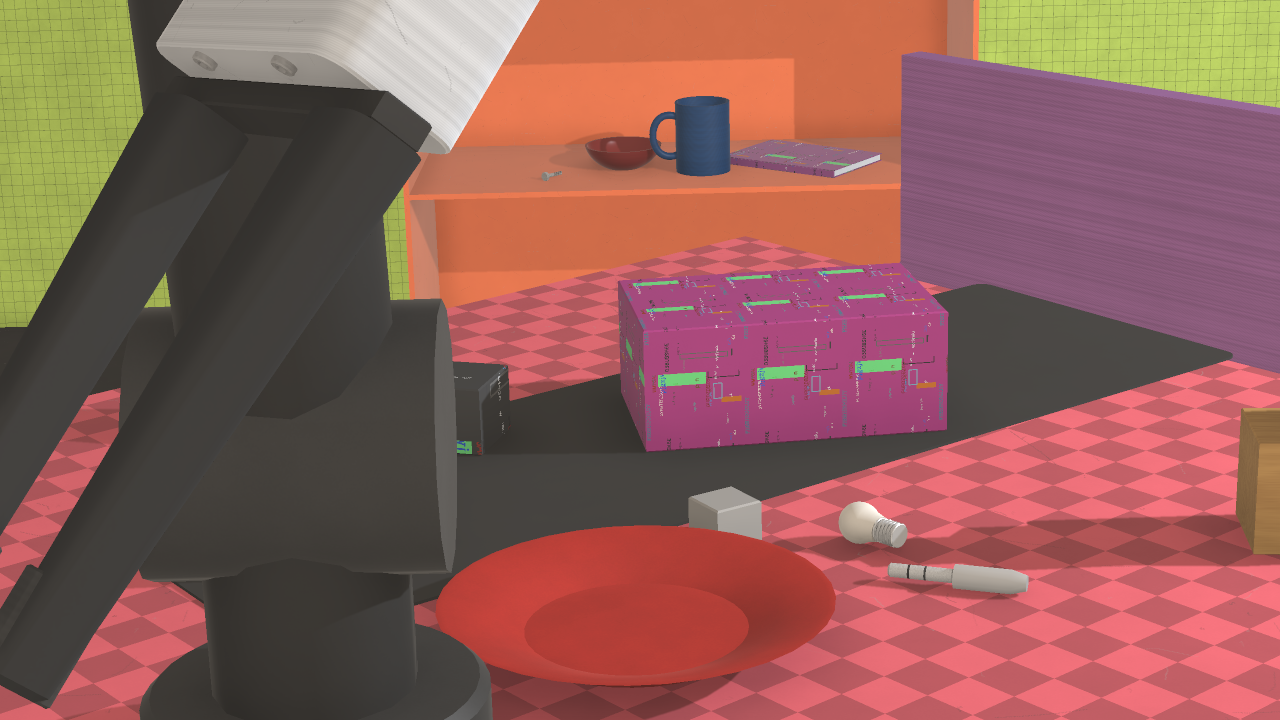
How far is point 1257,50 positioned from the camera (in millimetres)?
4229

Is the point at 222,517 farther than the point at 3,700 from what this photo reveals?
No

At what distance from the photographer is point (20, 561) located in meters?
1.095

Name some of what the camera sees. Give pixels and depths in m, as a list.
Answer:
- plug (965, 577): 1.026 m
- cube (726, 512): 1.067 m

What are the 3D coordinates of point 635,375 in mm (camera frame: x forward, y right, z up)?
(1235, -2, -8)

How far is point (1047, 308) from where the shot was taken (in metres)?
1.446

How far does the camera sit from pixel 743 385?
1208 mm

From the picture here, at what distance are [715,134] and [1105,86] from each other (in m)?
1.532

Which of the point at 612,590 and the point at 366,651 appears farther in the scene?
the point at 612,590

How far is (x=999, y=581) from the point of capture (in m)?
1.021

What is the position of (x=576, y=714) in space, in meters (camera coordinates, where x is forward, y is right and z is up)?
(0.923, -0.025, -0.141)

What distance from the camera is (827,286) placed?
4.144 ft

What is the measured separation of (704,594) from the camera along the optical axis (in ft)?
3.362

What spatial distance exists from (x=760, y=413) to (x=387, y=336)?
1.404 feet

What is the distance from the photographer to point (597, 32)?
129.24 inches

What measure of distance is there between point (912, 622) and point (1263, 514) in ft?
0.592

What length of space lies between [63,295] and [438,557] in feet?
1.272

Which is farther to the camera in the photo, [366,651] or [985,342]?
[985,342]
